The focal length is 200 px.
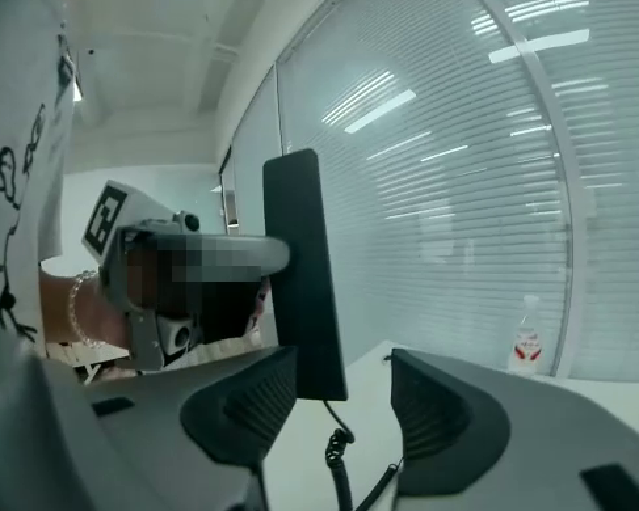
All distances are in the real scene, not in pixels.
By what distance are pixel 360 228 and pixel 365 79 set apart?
0.565 m

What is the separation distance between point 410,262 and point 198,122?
3720 millimetres

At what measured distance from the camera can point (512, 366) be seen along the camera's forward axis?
0.813 ft

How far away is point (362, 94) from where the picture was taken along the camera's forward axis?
59.3 centimetres

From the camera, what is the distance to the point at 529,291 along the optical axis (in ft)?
1.003

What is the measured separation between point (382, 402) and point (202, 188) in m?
3.301

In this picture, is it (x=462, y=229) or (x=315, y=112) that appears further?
(x=315, y=112)

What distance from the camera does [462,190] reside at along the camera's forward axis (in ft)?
1.347

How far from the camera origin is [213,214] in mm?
2808

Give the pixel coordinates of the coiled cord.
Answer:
[337, 464]

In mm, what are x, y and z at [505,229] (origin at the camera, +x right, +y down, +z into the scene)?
(428, -61, 341)

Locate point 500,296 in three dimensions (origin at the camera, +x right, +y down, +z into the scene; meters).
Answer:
(0.442, 0.104, 0.365)

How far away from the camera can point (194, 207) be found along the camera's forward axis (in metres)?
2.678

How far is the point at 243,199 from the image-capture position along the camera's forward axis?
1.782 meters

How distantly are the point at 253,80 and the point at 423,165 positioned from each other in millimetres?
1694

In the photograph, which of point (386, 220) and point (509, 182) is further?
point (386, 220)

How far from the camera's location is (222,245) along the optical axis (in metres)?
0.110

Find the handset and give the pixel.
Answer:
(303, 273)

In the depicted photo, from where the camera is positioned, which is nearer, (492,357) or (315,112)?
(492,357)
